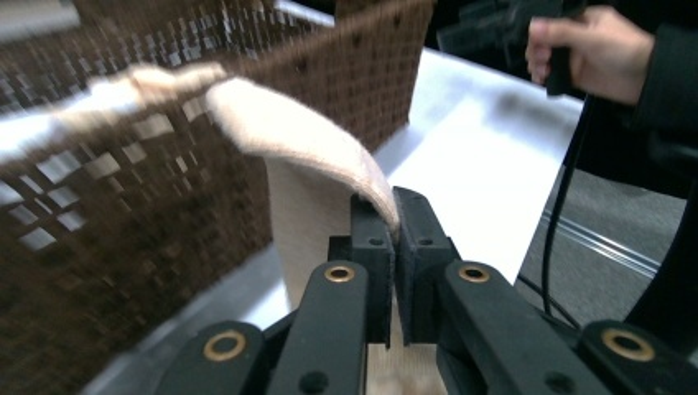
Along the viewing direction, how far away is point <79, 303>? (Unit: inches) 5.7
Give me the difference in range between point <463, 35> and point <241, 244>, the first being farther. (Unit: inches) 5.0
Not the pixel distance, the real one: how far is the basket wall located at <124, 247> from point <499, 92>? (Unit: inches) 16.9
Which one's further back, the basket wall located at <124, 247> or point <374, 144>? point <374, 144>
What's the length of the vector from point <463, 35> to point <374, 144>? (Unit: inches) 5.6
